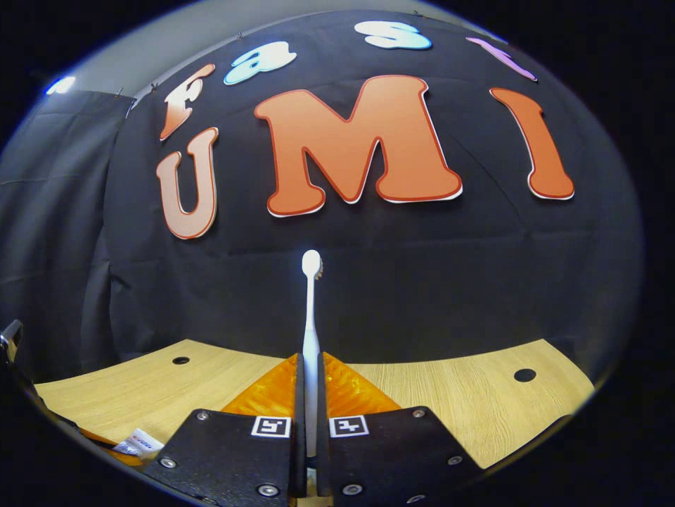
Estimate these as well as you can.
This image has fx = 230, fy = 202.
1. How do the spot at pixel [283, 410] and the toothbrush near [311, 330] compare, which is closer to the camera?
The spot at pixel [283, 410].
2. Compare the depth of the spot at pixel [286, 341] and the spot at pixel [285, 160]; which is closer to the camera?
The spot at pixel [285, 160].
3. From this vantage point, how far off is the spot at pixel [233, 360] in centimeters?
49.2 centimeters.
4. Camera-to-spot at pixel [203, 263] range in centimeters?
50.1 centimeters.
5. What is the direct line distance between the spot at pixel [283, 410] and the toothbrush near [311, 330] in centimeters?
7.9 centimeters.
